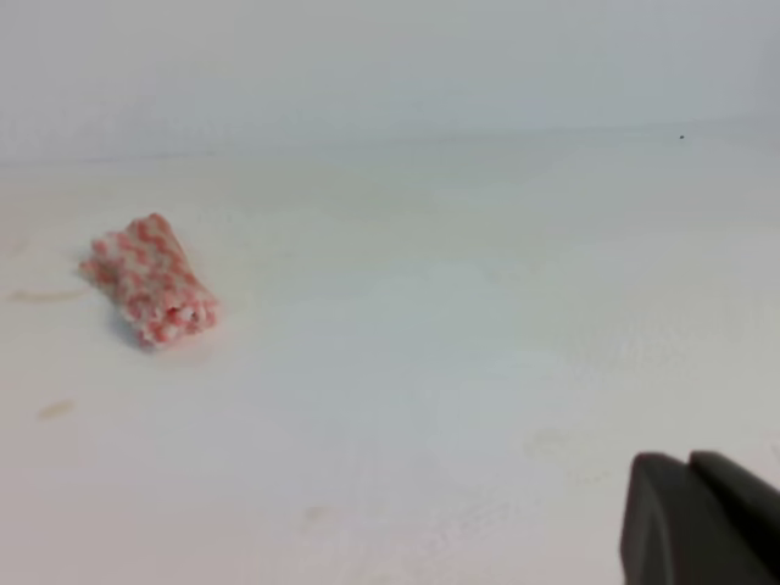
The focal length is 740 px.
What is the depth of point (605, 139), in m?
0.638
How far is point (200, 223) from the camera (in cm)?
52.6
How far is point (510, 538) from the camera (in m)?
0.324
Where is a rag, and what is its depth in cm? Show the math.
Position in the image: (149, 296)
Edges: (115, 306), (187, 262)
Span in the image = √((187 − 115)² + (306 − 262)²) = 84 px
Real span ≈ 4.7 cm
Distance = focal length × real span ÷ span in the image = 740 × 4.7 ÷ 84 = 41.4 cm
